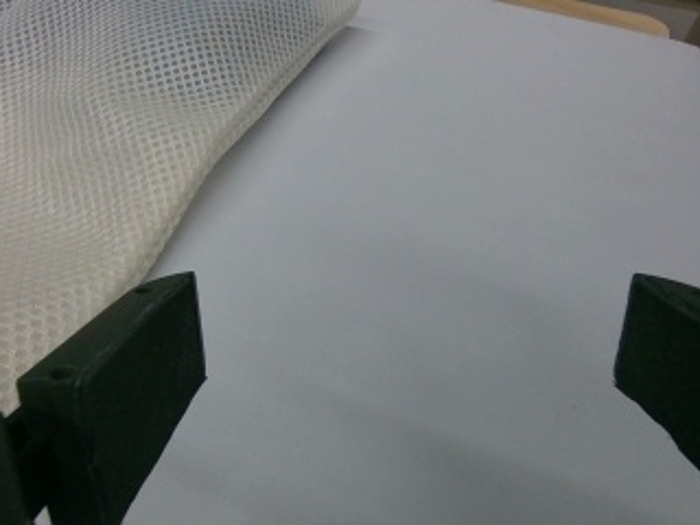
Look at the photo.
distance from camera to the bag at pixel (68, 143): 19.8 cm
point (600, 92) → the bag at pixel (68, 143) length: 27.1 cm
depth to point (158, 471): 12.7 cm
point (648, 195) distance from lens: 20.6 cm
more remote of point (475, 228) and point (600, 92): Point (600, 92)
